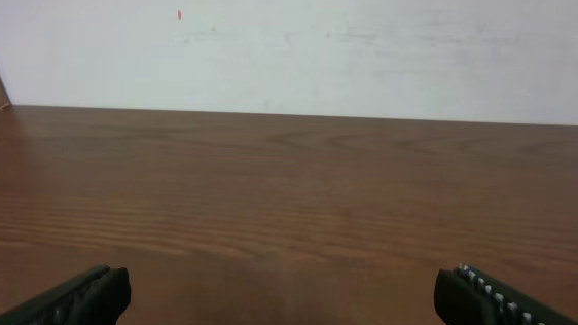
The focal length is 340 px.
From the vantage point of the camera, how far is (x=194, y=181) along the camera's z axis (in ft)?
1.388

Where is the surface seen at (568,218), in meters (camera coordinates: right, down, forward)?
(0.320, 0.064, 0.381)

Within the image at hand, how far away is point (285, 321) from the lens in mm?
262

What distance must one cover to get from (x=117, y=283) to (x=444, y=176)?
0.440m

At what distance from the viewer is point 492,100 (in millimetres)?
589

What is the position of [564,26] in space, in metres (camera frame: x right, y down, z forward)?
(0.432, -0.214, 0.527)

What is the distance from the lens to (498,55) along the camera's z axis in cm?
55.1

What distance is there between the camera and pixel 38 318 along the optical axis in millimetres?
64

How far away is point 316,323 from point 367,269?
7.5cm

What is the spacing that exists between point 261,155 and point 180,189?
0.129 m

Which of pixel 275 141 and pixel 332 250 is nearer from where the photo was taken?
pixel 332 250

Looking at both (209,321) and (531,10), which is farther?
(531,10)

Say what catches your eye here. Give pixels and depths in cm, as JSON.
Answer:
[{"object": "white wall", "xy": [293, 43], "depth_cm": 55.5}]

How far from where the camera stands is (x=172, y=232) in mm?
342

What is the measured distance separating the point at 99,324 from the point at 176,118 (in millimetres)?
539

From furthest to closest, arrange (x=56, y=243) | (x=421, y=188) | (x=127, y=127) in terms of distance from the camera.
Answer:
(x=127, y=127)
(x=421, y=188)
(x=56, y=243)

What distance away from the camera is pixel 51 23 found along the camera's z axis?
1.813ft

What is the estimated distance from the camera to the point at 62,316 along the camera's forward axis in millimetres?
71
